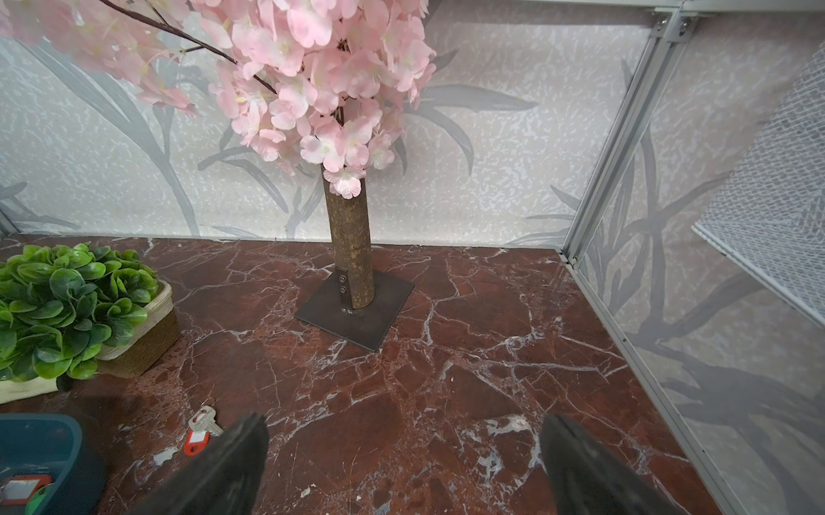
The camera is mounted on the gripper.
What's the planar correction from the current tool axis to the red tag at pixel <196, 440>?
Left: 226 millimetres; down: 216 millimetres
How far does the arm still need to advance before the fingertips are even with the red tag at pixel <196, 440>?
Approximately 134 millimetres
